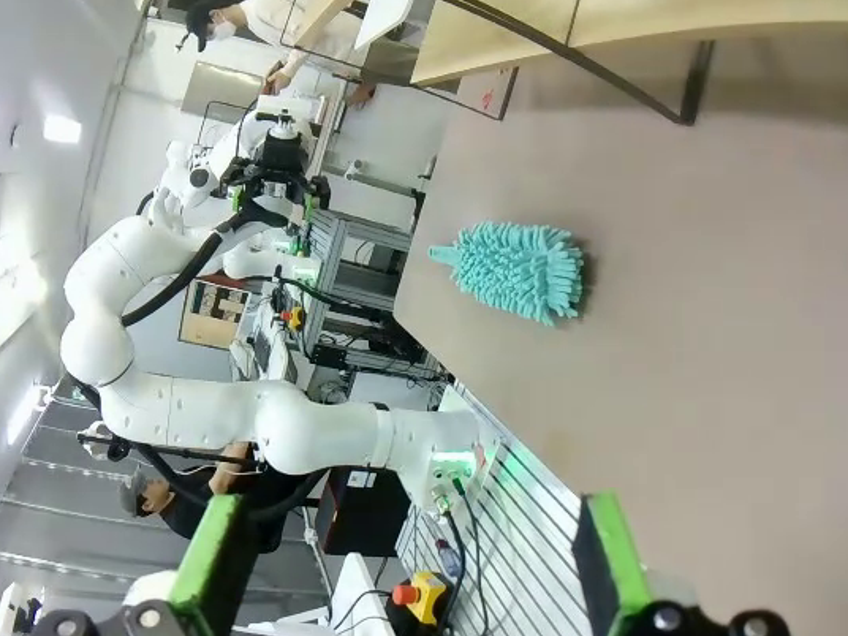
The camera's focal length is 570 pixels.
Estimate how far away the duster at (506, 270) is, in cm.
70.1
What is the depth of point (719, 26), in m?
0.27
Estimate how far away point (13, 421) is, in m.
3.75
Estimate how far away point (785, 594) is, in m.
0.32
